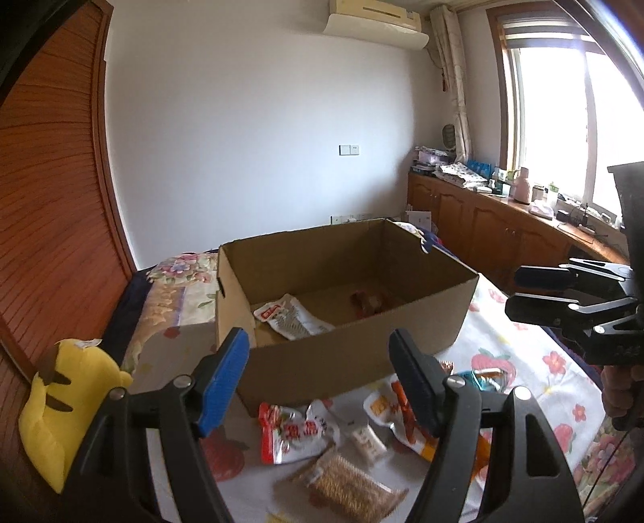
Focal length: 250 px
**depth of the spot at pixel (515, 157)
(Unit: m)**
1.323 metres

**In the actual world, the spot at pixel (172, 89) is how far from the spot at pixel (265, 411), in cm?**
202.1 centimetres

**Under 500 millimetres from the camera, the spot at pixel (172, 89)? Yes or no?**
no

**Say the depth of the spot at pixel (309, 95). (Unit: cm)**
153.3 centimetres

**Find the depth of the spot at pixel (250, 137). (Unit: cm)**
158.6 centimetres

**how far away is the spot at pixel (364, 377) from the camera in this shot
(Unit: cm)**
27.0 centimetres

